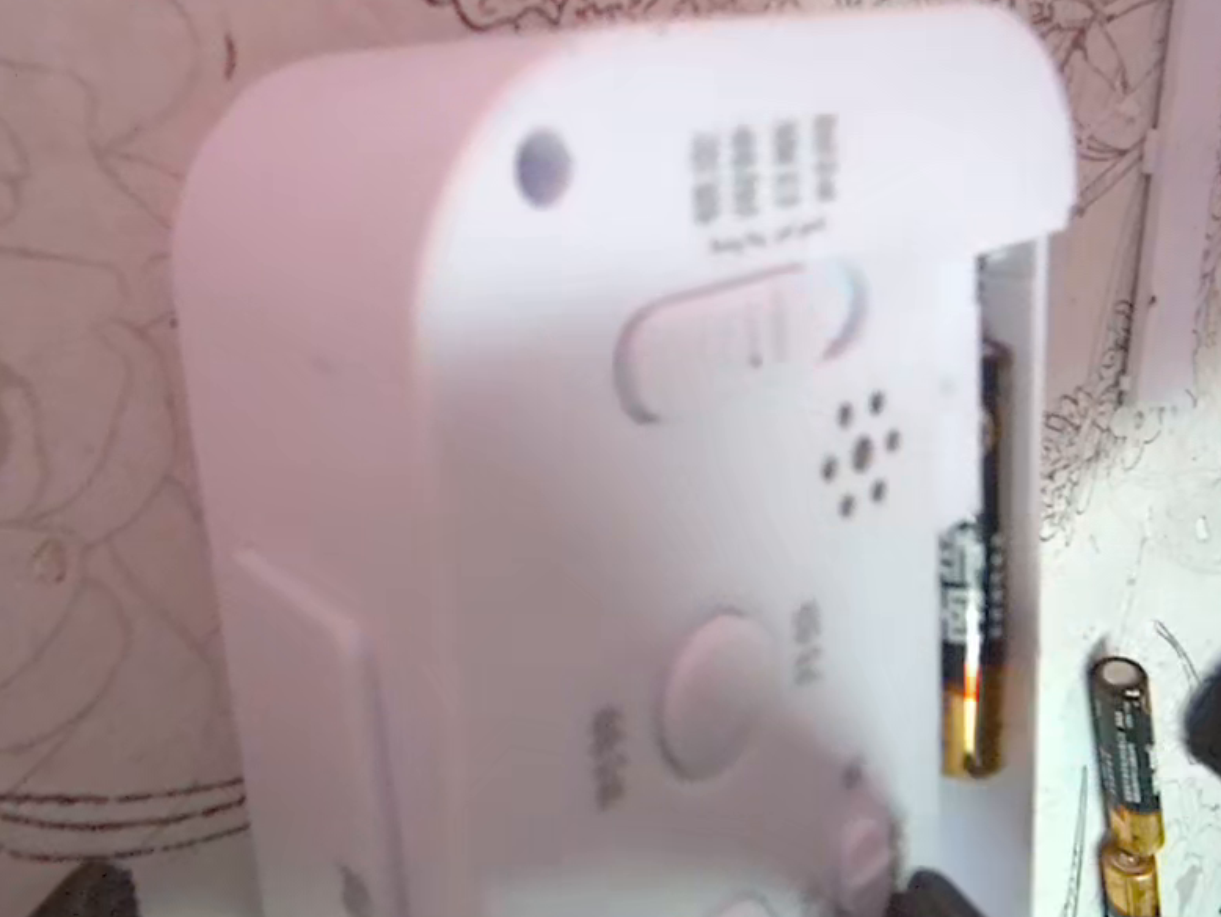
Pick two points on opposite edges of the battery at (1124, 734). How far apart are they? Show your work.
Physical size ≈ 4.4 cm
Endpoints: (1116, 656), (1137, 853)
Apparent size = √((1137 - 1116)² + (853 - 656)²) = 198 px
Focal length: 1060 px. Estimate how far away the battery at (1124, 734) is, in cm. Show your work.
Depth = focal length · physical size / apparent size = 1060 · 4.4 / 198 = 23.6 cm
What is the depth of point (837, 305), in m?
0.082
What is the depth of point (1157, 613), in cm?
23.8
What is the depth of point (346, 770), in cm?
7.5
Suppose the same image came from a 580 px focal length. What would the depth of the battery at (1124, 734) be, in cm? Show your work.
Depth = focal length · physical size / apparent size = 580 · 4.4 / 198 = 12.9 cm
